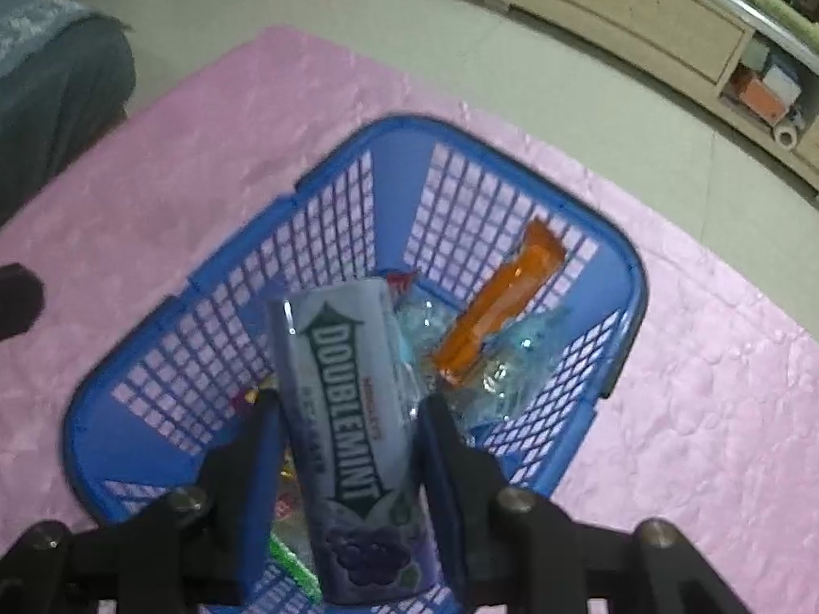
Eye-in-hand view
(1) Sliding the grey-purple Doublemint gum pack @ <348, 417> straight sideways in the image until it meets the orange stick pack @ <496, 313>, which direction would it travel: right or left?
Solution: right
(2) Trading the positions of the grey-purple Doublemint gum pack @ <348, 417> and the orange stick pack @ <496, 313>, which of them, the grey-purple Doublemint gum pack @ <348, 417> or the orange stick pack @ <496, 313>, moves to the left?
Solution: the orange stick pack
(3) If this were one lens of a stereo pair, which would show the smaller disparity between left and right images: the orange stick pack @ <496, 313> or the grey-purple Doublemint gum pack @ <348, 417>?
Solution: the orange stick pack
